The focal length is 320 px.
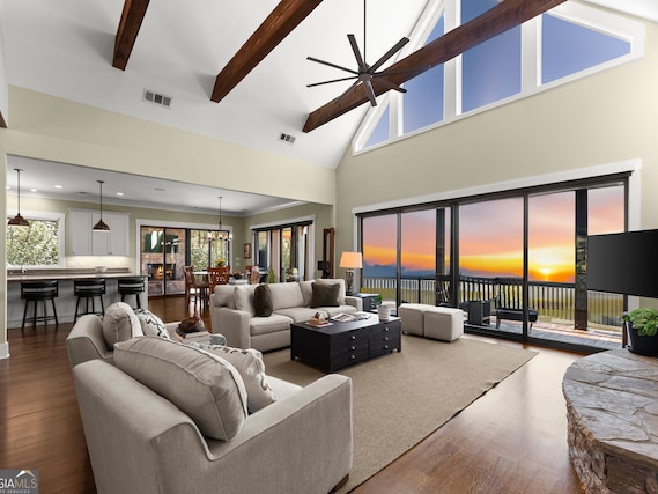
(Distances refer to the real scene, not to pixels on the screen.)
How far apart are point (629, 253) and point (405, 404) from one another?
7.27 feet

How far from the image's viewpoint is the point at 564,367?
3.66 meters

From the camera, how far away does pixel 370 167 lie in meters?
7.12

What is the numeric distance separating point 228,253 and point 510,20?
10.1m

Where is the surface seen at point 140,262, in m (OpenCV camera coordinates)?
(-5.58, 0.45, 9.62)

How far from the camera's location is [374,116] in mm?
7133

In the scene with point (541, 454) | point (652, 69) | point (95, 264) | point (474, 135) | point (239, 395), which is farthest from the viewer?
point (95, 264)

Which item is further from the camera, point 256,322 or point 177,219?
point 177,219

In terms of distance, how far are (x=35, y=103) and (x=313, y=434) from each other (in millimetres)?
5473

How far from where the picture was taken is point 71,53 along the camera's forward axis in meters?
4.15

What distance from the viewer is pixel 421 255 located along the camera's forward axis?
6392 mm

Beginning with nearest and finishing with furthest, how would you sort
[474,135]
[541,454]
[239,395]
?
1. [239,395]
2. [541,454]
3. [474,135]

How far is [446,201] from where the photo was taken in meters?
5.80

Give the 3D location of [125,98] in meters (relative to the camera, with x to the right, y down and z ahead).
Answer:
(-3.02, -2.20, 4.83)

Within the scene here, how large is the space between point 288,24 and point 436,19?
12.0 ft

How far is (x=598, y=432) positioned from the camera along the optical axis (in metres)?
1.54

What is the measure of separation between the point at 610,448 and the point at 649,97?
4.43m

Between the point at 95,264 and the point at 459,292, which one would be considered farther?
the point at 95,264

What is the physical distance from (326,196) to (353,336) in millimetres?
4745

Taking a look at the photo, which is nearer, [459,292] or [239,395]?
[239,395]

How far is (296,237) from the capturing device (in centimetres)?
939

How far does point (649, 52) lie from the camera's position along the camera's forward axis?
379 cm

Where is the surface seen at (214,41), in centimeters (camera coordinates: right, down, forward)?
(-164, -295, 463)
